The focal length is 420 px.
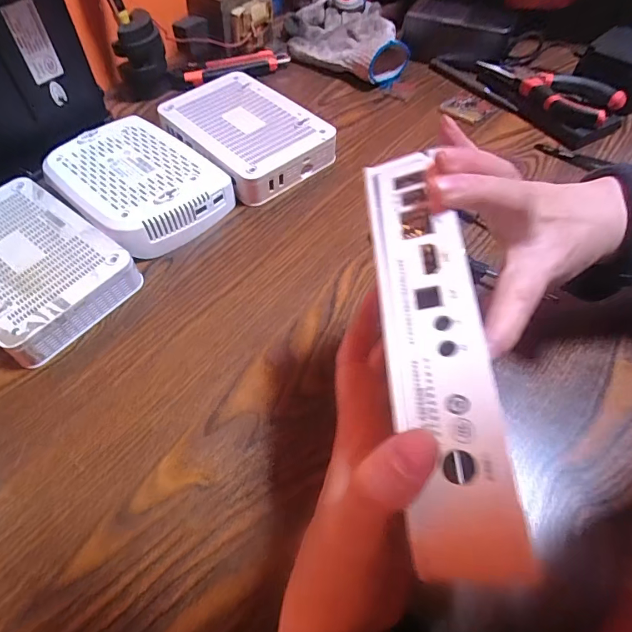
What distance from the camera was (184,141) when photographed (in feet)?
1.44

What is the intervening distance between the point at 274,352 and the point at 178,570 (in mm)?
160

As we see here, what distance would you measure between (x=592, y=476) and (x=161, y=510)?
0.28 m

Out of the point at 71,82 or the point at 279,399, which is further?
the point at 71,82

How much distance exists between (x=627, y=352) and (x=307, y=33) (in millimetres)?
536

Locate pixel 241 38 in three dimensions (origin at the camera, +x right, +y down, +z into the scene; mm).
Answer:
(-97, -348, 549)

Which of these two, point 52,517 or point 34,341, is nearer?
point 52,517

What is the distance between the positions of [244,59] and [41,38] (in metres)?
0.24

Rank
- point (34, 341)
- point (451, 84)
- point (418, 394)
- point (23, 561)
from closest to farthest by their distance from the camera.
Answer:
point (418, 394) → point (23, 561) → point (34, 341) → point (451, 84)

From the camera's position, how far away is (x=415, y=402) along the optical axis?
0.464 feet

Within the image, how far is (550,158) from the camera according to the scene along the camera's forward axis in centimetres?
46.6

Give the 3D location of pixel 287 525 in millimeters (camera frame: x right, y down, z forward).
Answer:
(-18, 132, 252)

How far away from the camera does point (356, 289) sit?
0.36 m

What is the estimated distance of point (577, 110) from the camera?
464mm

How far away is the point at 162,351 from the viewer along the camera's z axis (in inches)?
12.62

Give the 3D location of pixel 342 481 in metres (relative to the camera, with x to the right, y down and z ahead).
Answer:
(0.011, 0.068, 0.167)

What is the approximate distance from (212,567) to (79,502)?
98mm

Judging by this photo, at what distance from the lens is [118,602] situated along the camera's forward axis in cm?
22.1

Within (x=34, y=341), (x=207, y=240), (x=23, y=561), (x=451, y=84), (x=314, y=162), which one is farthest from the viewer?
(x=451, y=84)

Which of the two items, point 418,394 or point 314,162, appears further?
point 314,162

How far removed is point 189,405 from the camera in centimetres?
29.5

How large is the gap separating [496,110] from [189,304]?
0.41m

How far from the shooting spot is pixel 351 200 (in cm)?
42.8
